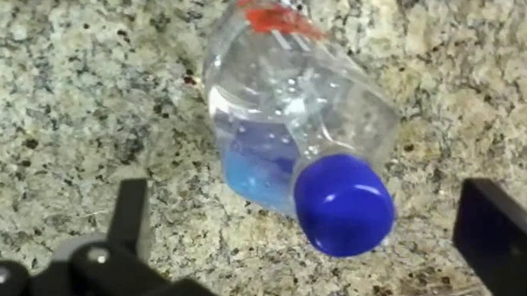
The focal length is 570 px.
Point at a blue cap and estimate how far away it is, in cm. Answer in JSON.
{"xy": [343, 204], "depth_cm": 17.8}
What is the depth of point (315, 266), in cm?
38.7
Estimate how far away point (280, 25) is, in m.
0.266
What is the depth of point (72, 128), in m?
0.355
